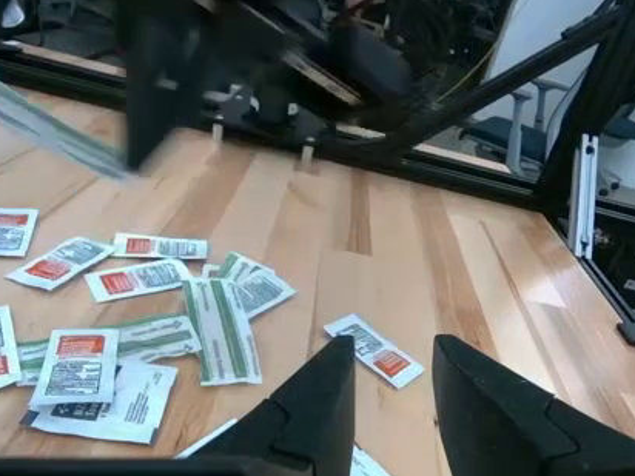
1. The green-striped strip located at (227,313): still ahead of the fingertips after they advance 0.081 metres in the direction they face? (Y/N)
Y.
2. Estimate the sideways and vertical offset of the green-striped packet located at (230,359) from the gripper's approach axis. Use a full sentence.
Aligning the claw with the green-striped packet located at (230,359) in the gripper's own frame takes 0.079 metres to the left and 0.086 metres down.
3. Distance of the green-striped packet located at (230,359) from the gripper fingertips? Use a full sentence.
Measured from the fingertips, the green-striped packet located at (230,359) is 0.191 metres away.
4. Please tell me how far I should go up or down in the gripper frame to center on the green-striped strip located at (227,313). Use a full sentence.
In the tool frame, the vertical correction needed to align with the green-striped strip located at (227,313) is 0.075 metres down.
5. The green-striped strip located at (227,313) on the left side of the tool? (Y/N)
Y.
